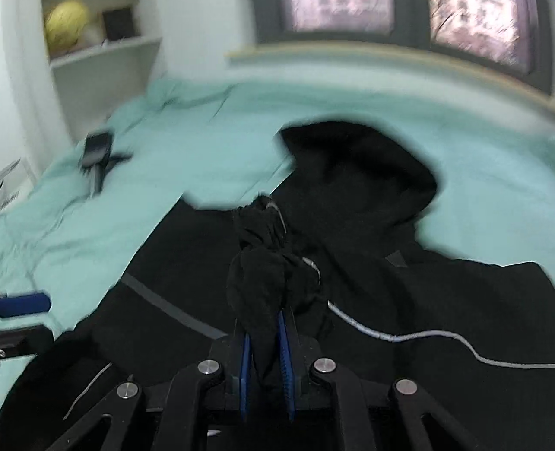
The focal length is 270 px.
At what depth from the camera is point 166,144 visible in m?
0.708

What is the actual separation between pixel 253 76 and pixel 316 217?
85.7 centimetres

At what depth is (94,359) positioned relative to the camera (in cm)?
21.4

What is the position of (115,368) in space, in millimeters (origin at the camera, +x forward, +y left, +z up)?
(210, 166, -144)

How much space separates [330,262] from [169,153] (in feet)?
1.851

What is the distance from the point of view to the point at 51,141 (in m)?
0.614

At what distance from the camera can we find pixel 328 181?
0.436 m

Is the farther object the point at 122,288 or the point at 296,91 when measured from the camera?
the point at 296,91

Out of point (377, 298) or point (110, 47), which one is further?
point (110, 47)

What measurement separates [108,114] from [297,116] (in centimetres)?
80.0

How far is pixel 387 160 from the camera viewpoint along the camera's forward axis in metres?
0.431

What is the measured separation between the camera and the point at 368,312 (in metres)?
0.237

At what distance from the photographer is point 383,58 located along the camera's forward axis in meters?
0.746

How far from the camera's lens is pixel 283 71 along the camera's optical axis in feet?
2.980

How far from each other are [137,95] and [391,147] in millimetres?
1159

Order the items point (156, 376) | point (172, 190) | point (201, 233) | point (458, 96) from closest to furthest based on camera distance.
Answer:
point (156, 376) → point (201, 233) → point (172, 190) → point (458, 96)

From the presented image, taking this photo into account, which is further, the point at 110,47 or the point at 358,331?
the point at 110,47

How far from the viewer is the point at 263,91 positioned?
2.950ft

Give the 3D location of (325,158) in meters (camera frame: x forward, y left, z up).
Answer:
(0.455, -0.084, 0.117)

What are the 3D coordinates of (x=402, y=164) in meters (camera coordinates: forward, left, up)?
(0.420, -0.216, 0.109)

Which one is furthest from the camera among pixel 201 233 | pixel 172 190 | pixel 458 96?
pixel 458 96

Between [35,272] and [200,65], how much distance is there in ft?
3.377

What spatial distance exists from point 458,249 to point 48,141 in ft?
3.604
